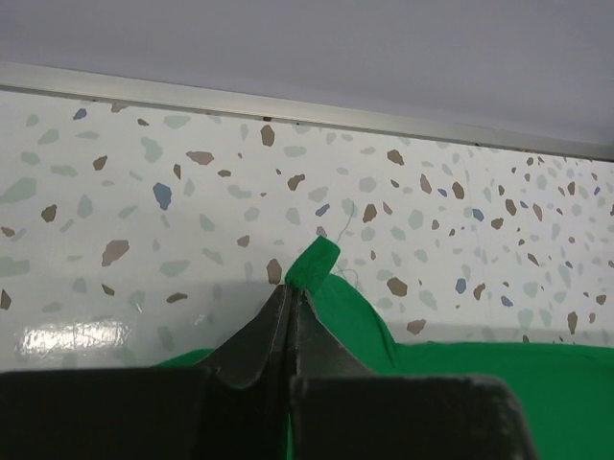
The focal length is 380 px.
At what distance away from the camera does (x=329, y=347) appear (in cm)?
8.7

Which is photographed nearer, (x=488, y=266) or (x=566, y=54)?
(x=566, y=54)

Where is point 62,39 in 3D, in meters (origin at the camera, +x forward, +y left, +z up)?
(0.255, 0.172, 0.133)

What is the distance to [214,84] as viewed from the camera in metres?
0.31

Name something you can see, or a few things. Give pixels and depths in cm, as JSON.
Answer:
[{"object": "metal rail", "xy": [288, 105], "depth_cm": 34.4}]

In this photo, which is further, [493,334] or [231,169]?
[493,334]

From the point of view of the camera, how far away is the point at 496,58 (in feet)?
1.01

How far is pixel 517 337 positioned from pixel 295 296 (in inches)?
12.75

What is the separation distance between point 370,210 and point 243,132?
0.433 feet

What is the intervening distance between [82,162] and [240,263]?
13.5 cm

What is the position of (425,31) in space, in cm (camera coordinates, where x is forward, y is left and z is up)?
(26.9, -8.2, 14.7)

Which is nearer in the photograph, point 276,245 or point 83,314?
point 83,314

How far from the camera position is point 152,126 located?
0.958 feet

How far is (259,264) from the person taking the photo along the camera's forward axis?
295 mm

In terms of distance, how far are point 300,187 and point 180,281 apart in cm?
12.5

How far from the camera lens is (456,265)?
36.1 cm

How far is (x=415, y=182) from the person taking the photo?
36.9cm

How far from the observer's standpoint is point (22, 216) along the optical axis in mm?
247
